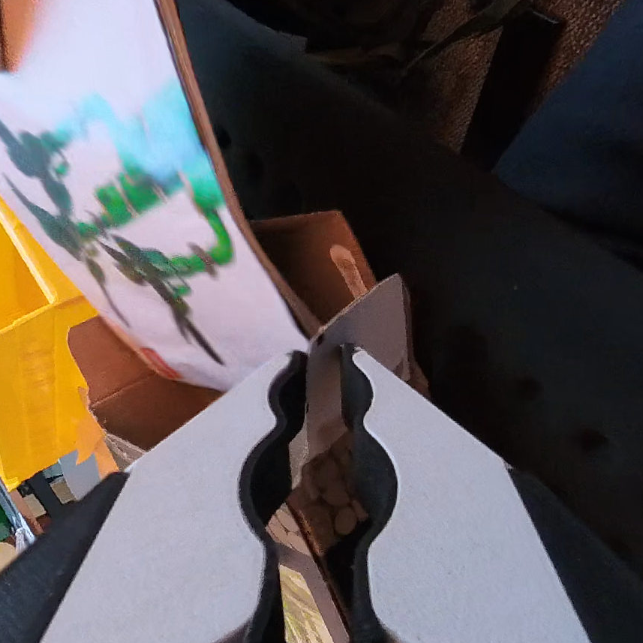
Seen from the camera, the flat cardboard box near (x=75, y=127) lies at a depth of 19.8 centimetres.
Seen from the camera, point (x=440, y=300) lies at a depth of 18.1 centimetres.
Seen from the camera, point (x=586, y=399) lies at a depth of 15.2 centimetres.
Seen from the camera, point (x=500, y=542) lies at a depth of 7.8 centimetres.
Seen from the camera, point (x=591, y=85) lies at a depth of 27.1 centimetres.
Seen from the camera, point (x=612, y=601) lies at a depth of 6.9 centimetres.
